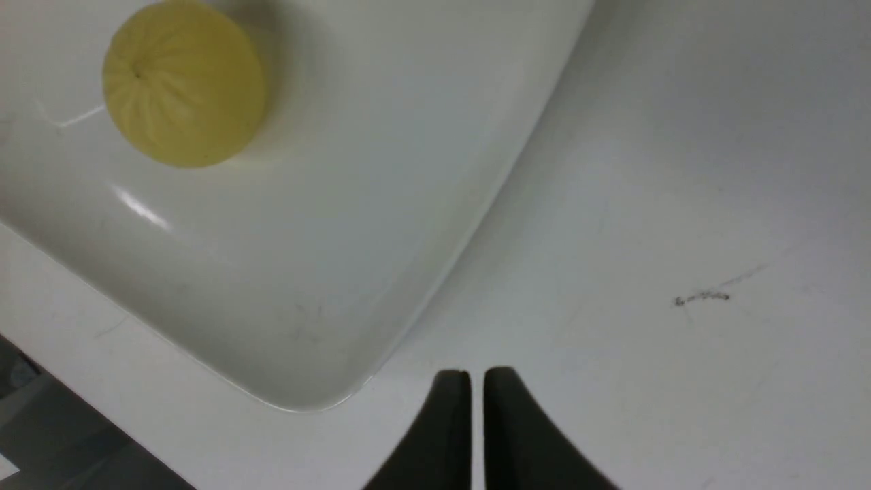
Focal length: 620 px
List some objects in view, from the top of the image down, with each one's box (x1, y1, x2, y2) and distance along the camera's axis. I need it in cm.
1. yellow round object: [103, 0, 266, 167], 19.7 cm
2. white plastic tray: [0, 0, 592, 410], 23.7 cm

